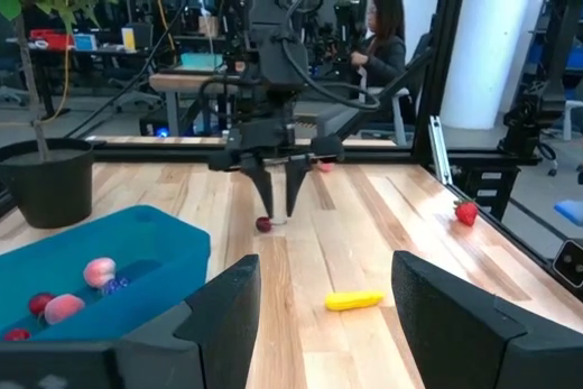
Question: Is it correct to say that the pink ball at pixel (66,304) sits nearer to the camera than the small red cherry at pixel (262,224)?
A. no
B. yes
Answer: B

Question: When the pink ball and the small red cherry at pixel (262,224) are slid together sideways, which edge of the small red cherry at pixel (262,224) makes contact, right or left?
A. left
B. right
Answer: A

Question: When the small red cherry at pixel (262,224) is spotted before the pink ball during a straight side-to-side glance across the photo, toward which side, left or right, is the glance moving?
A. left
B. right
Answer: A

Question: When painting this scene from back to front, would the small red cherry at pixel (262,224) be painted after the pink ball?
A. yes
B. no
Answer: B

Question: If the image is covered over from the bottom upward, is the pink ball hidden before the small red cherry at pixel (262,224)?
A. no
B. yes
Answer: B

